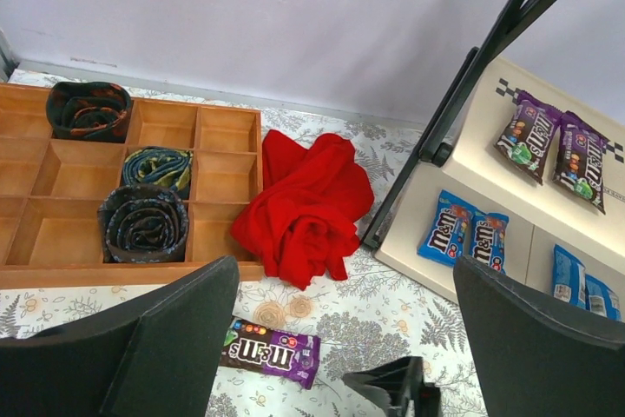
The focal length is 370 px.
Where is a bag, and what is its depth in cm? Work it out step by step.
Location: (269, 352)
Opposite edges: (266, 373), (277, 331)
Apparent span = √((277 - 266)² + (373 - 331)²) = 43 px
Real span ≈ 4.6 cm
Distance from the camera = focal length · real span / apparent span = 370 · 4.6 / 43 = 39.6 cm
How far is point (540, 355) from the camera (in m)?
0.083
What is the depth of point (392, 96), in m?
0.693
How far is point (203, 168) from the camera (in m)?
0.533
